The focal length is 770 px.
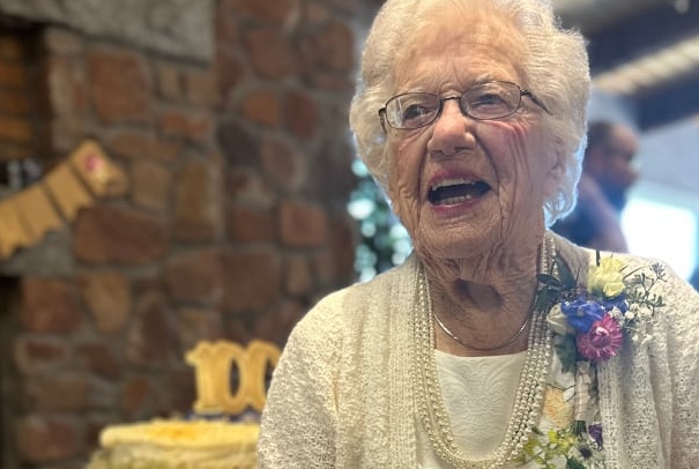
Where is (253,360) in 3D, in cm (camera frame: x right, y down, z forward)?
(-21, 28, 173)

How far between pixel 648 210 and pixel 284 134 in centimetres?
412

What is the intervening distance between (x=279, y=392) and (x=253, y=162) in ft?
6.52

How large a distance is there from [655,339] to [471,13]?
0.43 metres

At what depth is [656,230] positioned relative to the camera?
4957mm

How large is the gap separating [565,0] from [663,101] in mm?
1430

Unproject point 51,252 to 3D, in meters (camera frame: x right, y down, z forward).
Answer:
(-0.86, 0.05, 2.26)

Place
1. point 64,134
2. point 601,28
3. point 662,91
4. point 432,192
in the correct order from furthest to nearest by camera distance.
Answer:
point 662,91, point 601,28, point 64,134, point 432,192

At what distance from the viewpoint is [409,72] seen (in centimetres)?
88

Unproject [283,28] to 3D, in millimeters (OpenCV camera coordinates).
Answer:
(-251, -789, 2947)

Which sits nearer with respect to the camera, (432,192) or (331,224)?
(432,192)

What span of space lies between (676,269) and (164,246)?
1.88 meters

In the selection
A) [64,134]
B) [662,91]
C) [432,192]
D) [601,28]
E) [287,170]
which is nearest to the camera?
[432,192]

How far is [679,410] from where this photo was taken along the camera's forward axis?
86 centimetres

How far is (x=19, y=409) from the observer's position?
7.30ft

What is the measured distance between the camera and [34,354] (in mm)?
2226

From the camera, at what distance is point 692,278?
1.73m

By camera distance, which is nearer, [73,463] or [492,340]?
[492,340]

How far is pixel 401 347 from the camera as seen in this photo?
35.3 inches

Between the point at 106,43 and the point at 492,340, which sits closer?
the point at 492,340

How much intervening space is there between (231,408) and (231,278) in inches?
40.3

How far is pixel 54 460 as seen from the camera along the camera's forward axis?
2254 mm

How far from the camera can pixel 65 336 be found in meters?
2.29
